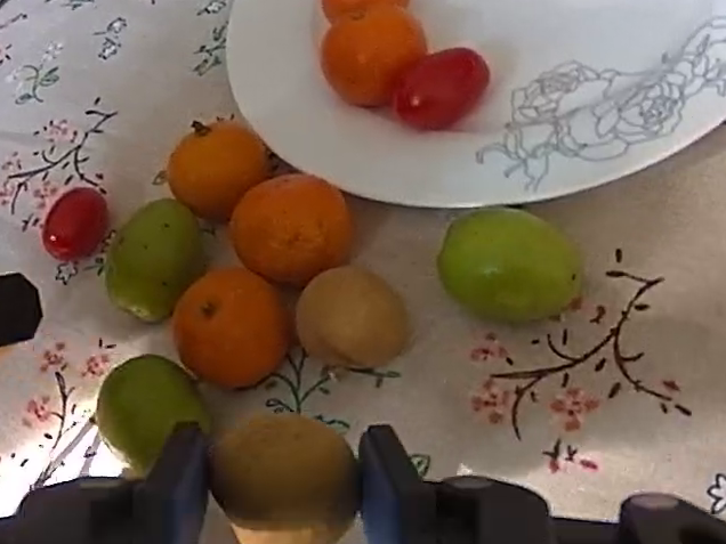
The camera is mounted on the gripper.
> Which side of the kiwi, left or right from the camera's view, is nearer to the tomato at pixel (77, 222) for a hand to reach in?
Left
> If y coordinates were measured upward from the bottom edge of the photo, which of the tomato at pixel (77, 222) or the kiwi would have the smaller y?
The kiwi
> Is a leftward sweep from the image centre the one that risks meeting the tomato at pixel (77, 222)?
Yes
